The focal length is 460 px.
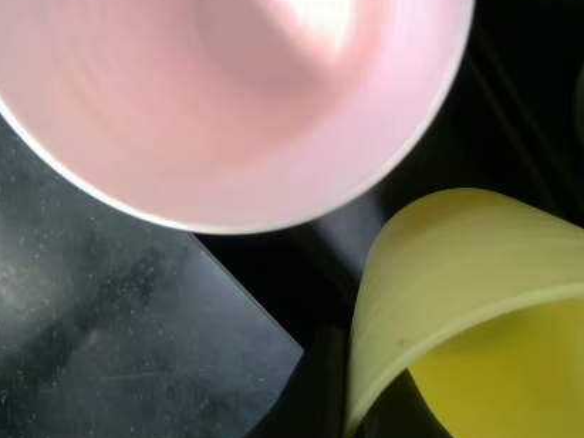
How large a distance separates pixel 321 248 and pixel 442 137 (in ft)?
0.194

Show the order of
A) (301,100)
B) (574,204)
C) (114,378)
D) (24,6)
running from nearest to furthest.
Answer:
1. (24,6)
2. (301,100)
3. (574,204)
4. (114,378)

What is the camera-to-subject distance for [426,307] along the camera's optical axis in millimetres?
78

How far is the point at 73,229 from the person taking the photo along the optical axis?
173 millimetres

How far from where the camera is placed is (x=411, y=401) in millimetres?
66

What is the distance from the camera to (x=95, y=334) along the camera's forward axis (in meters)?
0.190

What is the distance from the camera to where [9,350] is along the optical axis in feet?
0.637

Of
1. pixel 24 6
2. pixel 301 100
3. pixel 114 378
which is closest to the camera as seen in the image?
pixel 24 6

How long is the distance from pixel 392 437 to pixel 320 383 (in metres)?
0.016

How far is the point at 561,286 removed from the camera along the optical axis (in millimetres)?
64

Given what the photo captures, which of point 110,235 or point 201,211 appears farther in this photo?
point 110,235

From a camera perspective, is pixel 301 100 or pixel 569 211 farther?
pixel 569 211

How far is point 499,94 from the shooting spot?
0.500ft

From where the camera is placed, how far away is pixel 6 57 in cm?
7.3

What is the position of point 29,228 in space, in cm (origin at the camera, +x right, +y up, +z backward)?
(-9.5, -0.3, -17.4)

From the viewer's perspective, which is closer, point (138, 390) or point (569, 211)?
point (569, 211)

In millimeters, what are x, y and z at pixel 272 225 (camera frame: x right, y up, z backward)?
(-3, -1, -77)

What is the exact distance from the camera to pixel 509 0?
0.143 m

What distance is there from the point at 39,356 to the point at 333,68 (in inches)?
6.47

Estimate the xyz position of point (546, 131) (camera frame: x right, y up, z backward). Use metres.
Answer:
(0.090, 0.031, -0.156)

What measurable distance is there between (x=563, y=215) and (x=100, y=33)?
0.531ft

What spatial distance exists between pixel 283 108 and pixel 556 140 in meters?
0.101

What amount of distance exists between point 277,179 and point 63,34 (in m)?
0.046
